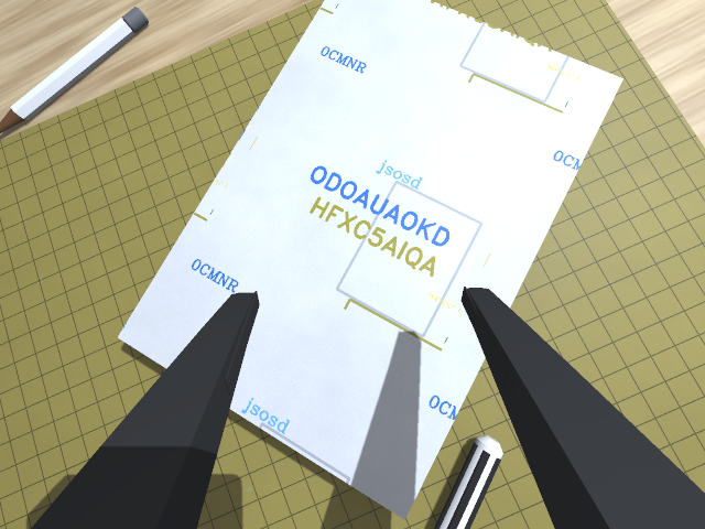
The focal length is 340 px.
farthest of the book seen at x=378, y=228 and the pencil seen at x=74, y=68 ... The pencil
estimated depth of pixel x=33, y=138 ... 192 mm
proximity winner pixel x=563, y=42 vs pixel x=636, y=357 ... Pixel x=636, y=357
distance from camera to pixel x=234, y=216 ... 159 mm
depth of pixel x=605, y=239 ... 162 mm
